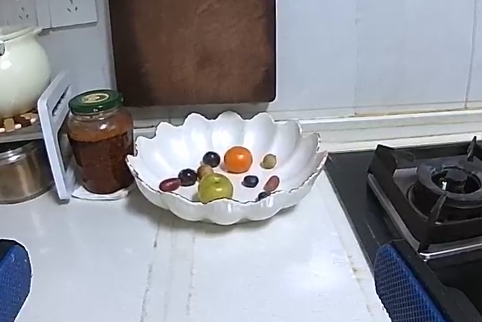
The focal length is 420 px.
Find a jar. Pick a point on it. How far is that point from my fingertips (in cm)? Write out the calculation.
Where the fingertips would meet: pixel (201, 232), depth ≈ 13.1 cm
Jar: pixel (100, 140), depth ≈ 58.5 cm
Ahead = object depth - fingertip depth = 58.5 - 13.1 = 45.4 cm
Right of the fingertips ≈ -14.5 cm
Down from the fingertips ≈ -0.9 cm
Total distance = √(ahead² + right² + down²) = √(45.4² + (-14.5)² + (-0.9)²) = 47.7 cm
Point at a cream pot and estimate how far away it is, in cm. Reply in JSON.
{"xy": [1, 72], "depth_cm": 55.8}
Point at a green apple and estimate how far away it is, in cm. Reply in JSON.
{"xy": [216, 186], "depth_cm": 54.3}
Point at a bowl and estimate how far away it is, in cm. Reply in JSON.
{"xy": [275, 137], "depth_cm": 68.5}
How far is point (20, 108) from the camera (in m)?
0.595
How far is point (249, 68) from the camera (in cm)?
67.5
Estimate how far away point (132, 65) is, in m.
0.680
